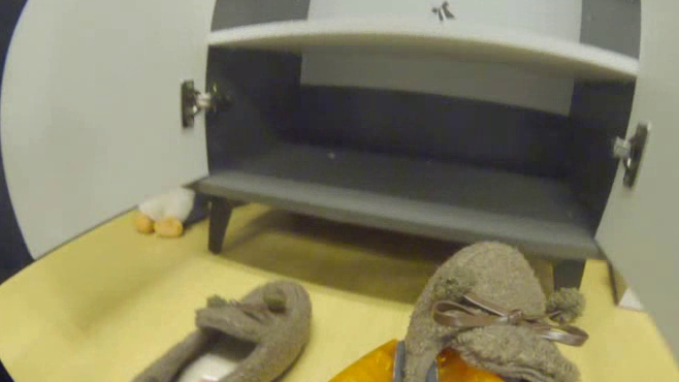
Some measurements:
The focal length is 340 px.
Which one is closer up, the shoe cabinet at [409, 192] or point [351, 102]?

shoe cabinet at [409, 192]

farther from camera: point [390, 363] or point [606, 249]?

point [606, 249]

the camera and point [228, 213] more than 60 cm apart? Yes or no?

no

